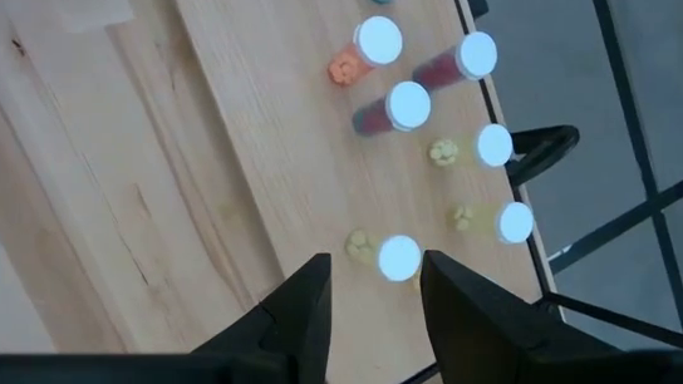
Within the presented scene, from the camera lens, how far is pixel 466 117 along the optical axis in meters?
0.317

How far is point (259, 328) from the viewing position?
0.212 feet

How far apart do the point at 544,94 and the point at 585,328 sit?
0.913m

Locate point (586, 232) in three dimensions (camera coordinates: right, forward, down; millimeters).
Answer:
(951, 1574, 159)

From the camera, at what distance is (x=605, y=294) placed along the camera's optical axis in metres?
1.614

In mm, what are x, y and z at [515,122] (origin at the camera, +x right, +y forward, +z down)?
(619, 1458, -247)

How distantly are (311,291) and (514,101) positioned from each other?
1.545m

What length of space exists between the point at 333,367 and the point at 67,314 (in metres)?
0.183

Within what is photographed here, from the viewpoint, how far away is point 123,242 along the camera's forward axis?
10.97 inches

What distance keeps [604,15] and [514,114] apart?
595 millimetres

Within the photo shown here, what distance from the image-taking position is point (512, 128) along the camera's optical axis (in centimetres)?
145.4

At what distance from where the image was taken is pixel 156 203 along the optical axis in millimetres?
286

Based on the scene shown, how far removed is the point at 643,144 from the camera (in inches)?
65.76

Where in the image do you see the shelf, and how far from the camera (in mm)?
[295,161], 273 mm

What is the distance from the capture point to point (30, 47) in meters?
0.259

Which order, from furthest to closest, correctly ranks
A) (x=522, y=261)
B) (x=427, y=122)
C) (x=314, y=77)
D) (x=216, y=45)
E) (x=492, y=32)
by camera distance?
(x=492, y=32), (x=522, y=261), (x=427, y=122), (x=314, y=77), (x=216, y=45)

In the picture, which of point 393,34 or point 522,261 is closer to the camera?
point 393,34

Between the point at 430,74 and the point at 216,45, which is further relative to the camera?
the point at 430,74
